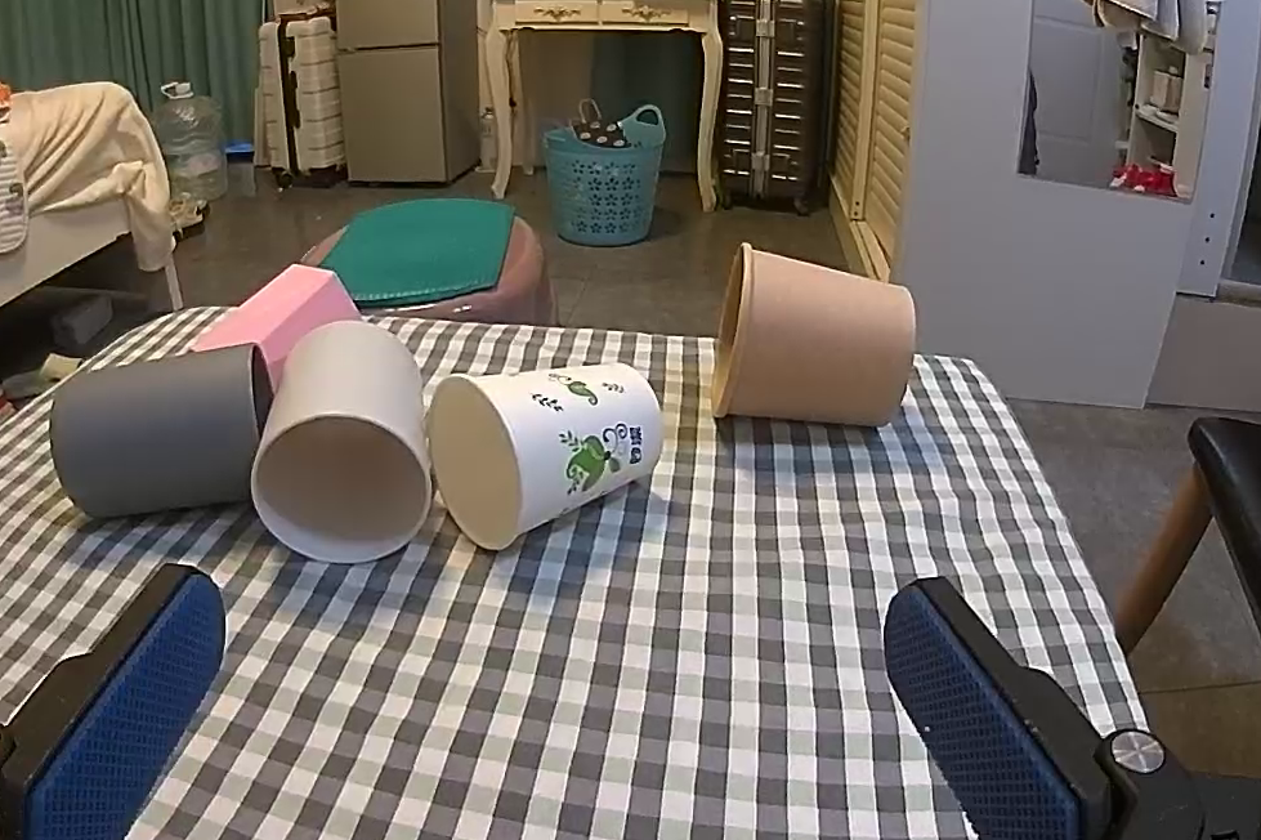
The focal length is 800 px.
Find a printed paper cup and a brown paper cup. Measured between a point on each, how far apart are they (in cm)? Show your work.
Printed paper cup: at (548, 454), depth ≈ 29.5 cm
Brown paper cup: at (818, 351), depth ≈ 35.6 cm
Gap across the image ≈ 13.0 cm
Depth gap = 35.6 - 29.5 = 6.1 cm
Total distance = √(gap across the image² + depth gap²) = √(13.0² + 6.1²) = 14.4 cm
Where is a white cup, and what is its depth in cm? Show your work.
Position in the image: (348, 467)
Opposite edges: (260, 441), (426, 441)
Size in pixels = 426 - 260 = 166 px
True size ≈ 6.4 cm
Depth = focal length · true size / size in pixels = 800 · 6.4 / 166 = 30.8 cm
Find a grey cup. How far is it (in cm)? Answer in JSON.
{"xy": [161, 447], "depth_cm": 31.1}
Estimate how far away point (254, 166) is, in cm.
322.4
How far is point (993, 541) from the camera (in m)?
0.30
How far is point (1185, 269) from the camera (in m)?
1.20
